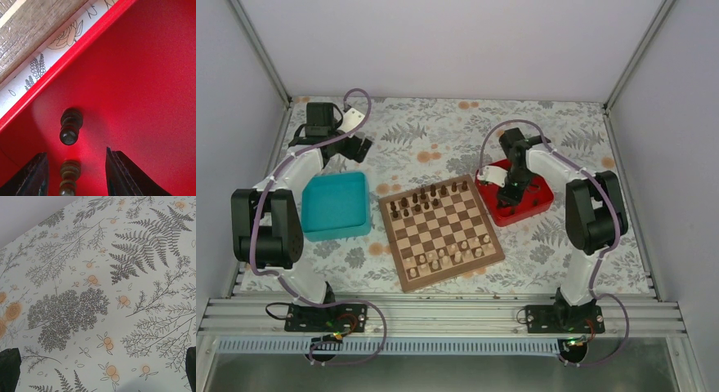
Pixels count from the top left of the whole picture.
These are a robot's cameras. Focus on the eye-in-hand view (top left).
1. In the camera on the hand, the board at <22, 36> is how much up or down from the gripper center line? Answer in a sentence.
In the end effector frame, the vertical misalignment between the approach axis and the board at <22, 36> is 6.2 centimeters up.
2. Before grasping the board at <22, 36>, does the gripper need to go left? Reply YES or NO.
YES
